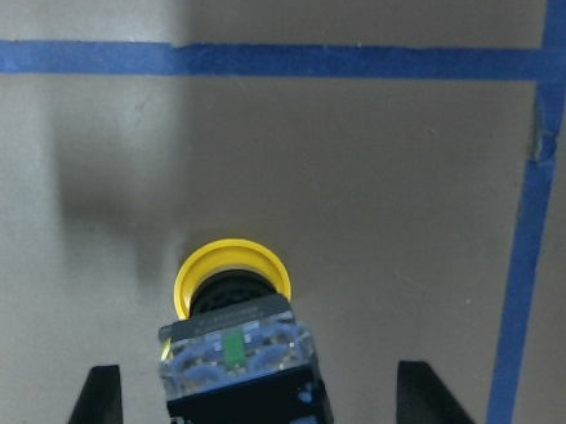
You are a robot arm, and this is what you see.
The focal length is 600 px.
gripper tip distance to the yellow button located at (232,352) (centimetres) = 2.6
